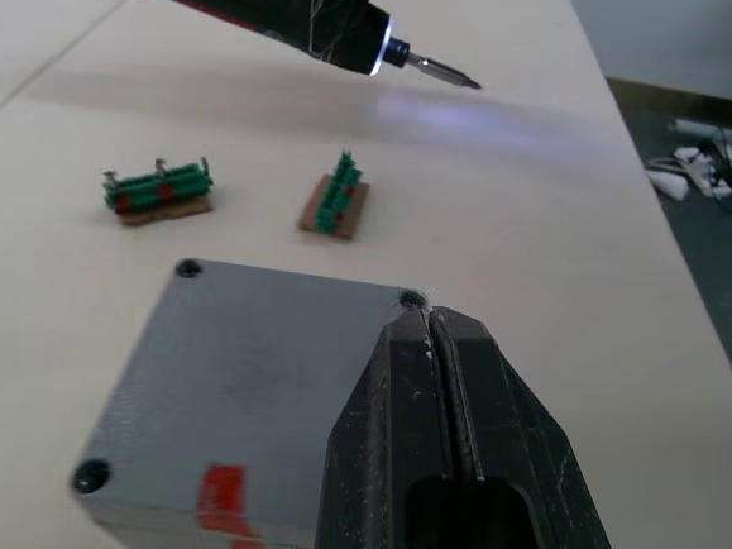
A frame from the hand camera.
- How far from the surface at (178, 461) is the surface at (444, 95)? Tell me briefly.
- roughly 26 centimetres
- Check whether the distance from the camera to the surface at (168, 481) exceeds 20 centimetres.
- No.
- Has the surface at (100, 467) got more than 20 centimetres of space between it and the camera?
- No.
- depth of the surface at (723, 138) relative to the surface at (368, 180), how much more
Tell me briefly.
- Roughly 120 centimetres farther from the camera.
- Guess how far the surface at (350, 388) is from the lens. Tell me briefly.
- Estimated at 11 centimetres.
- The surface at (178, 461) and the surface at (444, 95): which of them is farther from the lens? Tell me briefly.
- The surface at (444, 95), I'd say.
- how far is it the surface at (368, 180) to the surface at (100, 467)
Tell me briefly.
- About 18 centimetres, straight-line.
